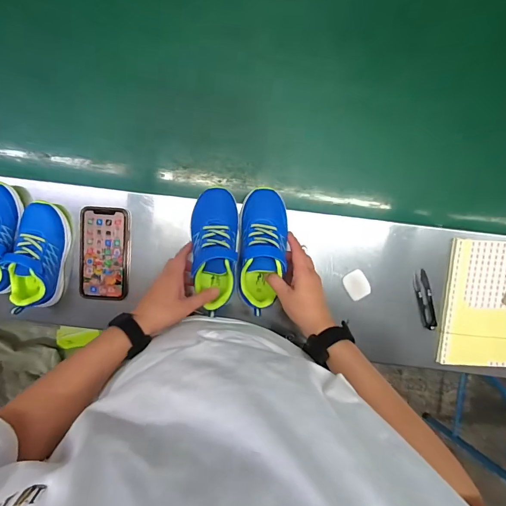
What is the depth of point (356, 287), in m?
0.562
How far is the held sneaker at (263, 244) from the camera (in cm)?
52.6
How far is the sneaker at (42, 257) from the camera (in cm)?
53.4
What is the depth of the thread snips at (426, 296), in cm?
57.0
